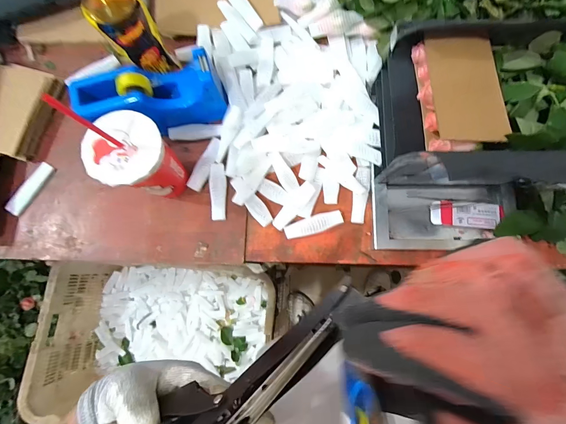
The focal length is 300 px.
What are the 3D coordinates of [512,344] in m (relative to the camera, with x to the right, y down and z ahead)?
(0.082, 0.048, 0.103)

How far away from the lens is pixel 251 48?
1.724 feet

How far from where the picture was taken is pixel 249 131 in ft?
1.546

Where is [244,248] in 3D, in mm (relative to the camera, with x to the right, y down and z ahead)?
(-59, 57, 471)

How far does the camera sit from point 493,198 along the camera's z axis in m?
0.483

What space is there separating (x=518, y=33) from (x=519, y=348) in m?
0.357

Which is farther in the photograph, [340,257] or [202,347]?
[202,347]

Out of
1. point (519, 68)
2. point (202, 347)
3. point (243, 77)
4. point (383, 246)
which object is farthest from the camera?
point (202, 347)

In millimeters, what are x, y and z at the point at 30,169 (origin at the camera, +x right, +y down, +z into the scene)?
(-413, -70, 519)

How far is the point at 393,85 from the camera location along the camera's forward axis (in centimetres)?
39.5

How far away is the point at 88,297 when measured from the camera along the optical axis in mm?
1117

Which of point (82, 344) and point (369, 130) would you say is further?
point (82, 344)

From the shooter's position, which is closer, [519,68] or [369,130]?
[519,68]

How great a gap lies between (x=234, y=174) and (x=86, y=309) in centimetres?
97.5

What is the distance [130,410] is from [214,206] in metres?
0.304

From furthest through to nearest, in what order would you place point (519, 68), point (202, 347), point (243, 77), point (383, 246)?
point (202, 347), point (243, 77), point (383, 246), point (519, 68)

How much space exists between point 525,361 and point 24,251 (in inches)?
24.59

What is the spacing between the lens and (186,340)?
1.096m

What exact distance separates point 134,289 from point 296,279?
0.635 metres

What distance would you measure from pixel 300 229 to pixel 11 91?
20.65 inches

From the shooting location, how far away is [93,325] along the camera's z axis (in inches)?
45.55

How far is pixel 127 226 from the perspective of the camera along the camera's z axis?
0.483 metres

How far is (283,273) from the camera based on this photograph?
1.277 meters
